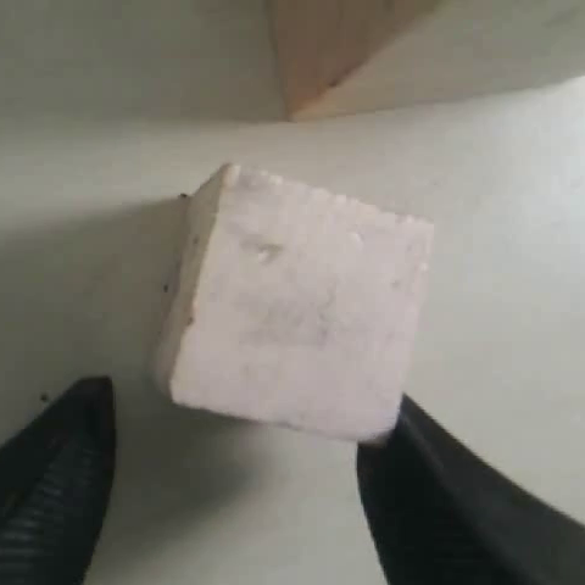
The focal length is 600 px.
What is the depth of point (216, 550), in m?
0.132
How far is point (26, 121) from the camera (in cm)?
12.5
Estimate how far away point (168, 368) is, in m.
0.097
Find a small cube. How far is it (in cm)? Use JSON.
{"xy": [300, 287], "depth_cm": 9.8}
